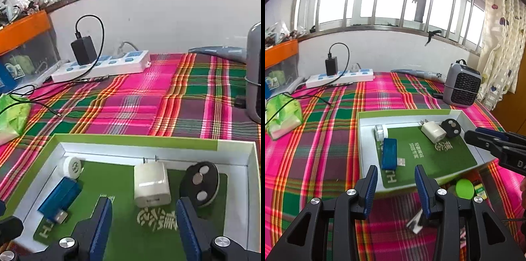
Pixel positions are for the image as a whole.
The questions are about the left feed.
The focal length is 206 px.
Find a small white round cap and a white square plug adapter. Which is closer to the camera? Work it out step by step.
Small white round cap: pixel (72, 167), depth: about 22.6 cm
White square plug adapter: pixel (152, 186), depth: about 18.4 cm
Depths: 18.4 < 22.6
Closer to the camera: white square plug adapter
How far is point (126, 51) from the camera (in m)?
0.462
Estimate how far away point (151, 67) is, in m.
0.420
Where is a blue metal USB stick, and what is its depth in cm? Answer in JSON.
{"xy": [60, 194], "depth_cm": 20.4}
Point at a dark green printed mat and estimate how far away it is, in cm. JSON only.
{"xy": [160, 248], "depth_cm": 16.1}
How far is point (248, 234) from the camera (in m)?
0.148
